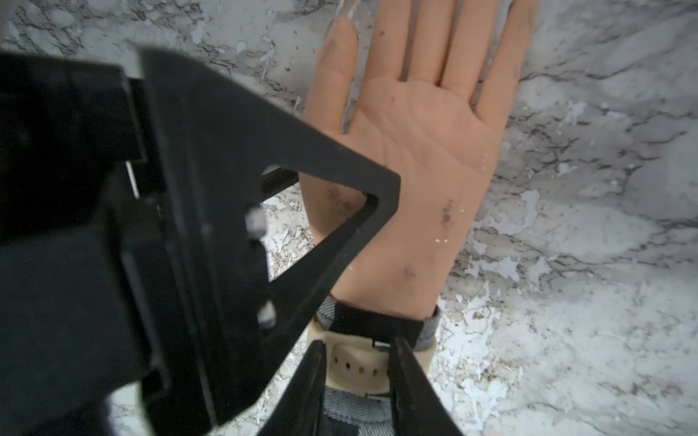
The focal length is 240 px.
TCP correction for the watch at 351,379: Left 0 mm, then down 8 mm.
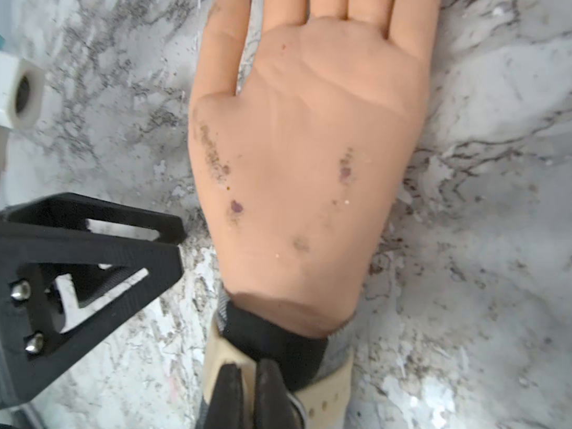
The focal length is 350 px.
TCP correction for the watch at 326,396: Right 26 mm, then down 12 mm.
